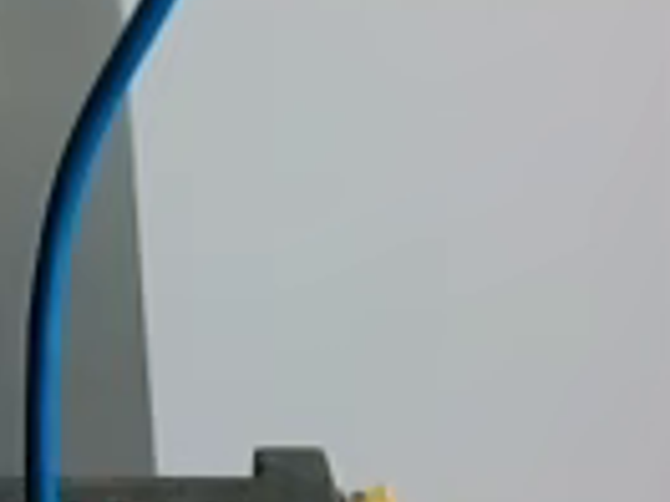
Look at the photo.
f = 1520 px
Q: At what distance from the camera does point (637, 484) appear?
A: roughly 1.188m
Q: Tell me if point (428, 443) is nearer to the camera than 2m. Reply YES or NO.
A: YES
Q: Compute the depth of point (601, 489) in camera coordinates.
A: roughly 1.173m
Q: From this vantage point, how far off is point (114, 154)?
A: roughly 0.263m
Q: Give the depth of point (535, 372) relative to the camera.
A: roughly 1.011m
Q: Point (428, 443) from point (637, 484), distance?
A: roughly 0.228m
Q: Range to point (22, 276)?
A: roughly 0.263m
